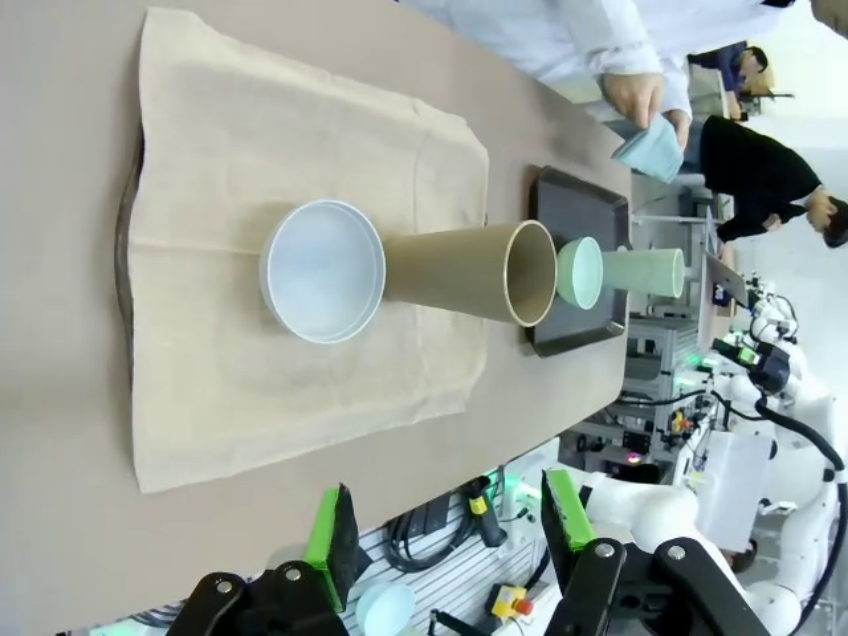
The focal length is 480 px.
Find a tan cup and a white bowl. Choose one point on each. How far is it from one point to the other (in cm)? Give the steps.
Tan cup: pixel (493, 272), depth ≈ 35.9 cm
White bowl: pixel (322, 264), depth ≈ 41.3 cm
Offset across the image ≈ 14.1 cm
Depth offset = 41.3 - 35.9 = 5.4 cm
Distance = √(offset across the image² + depth offset²) = √(14.1² + 5.4²) = 15.1 cm
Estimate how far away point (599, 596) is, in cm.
8.1
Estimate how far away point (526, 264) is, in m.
0.422
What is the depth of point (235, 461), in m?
0.386
